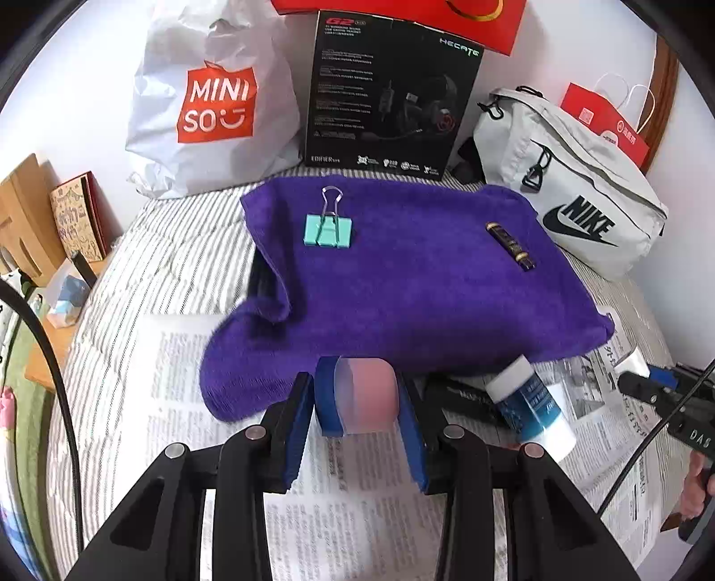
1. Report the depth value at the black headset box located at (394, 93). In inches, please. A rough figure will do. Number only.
10
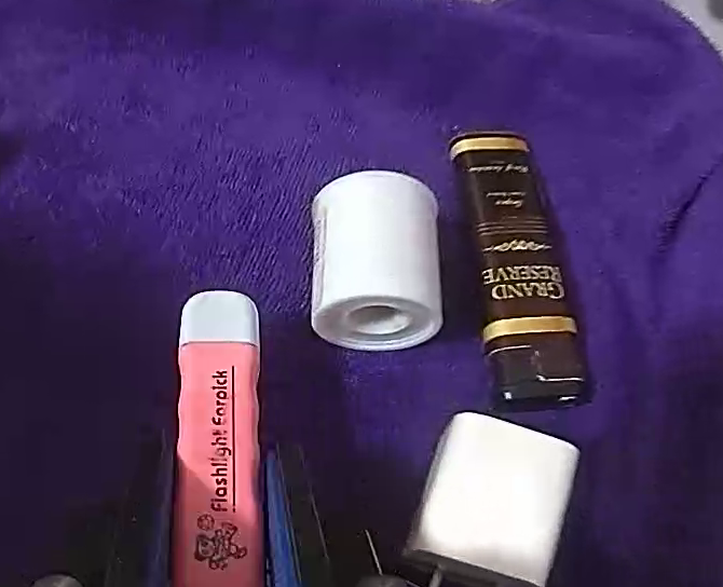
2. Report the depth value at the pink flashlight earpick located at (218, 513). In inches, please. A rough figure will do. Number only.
4
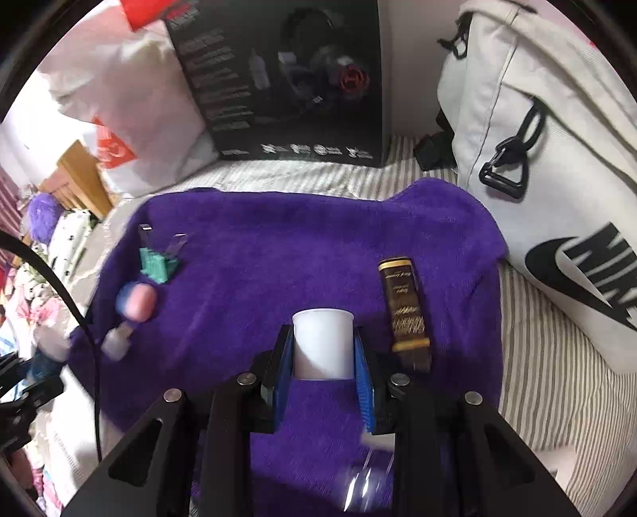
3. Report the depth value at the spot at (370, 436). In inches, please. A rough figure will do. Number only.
4
